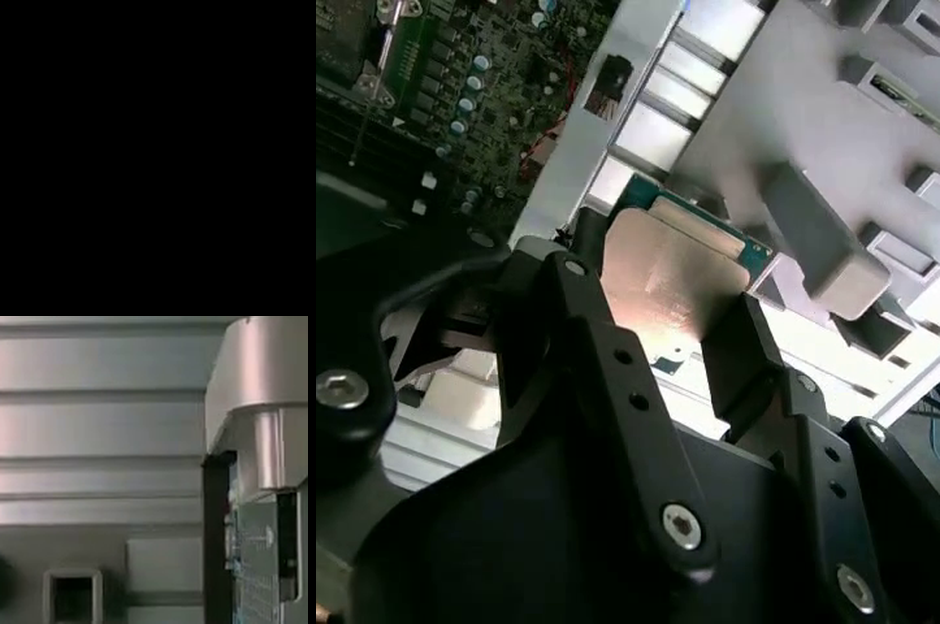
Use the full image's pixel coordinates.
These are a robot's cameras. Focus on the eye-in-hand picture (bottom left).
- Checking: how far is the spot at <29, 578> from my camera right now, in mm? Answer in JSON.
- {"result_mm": 363}
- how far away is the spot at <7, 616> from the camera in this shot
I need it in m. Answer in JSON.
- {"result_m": 0.360}
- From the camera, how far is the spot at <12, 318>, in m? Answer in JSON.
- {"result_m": 0.386}
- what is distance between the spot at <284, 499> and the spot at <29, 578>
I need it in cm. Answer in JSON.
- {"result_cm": 19.3}
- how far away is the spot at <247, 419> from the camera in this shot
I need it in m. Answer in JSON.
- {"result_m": 0.223}
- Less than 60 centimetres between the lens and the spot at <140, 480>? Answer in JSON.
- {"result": true}
